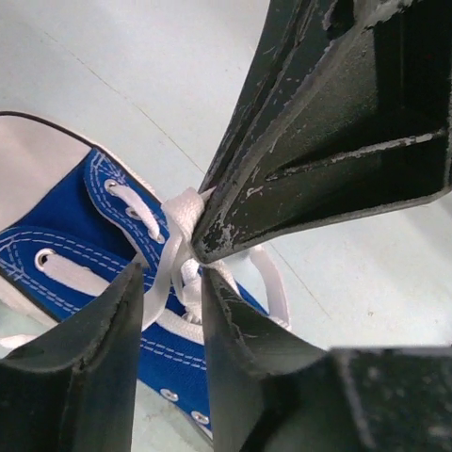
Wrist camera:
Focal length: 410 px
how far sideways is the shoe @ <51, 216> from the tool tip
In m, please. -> The lateral move that lines the hand up with the shoe @ <51, 216> is 0.052 meters to the left.
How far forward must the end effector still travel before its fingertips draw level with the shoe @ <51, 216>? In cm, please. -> Looking down the gripper's axis, the fingertips are behind the shoe @ <51, 216> by 3.5 centimeters.
